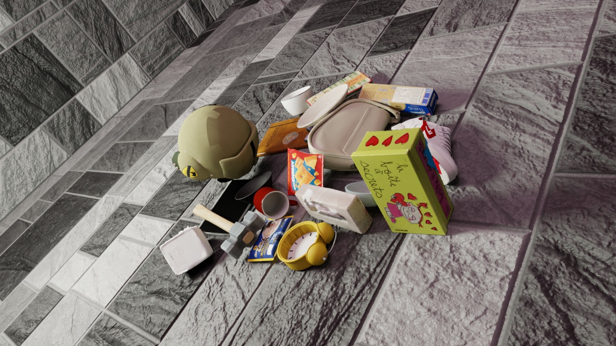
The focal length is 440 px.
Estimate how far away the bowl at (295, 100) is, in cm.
149.5
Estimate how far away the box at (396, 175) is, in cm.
85.1
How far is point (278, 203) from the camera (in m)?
1.113
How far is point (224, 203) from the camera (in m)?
1.295
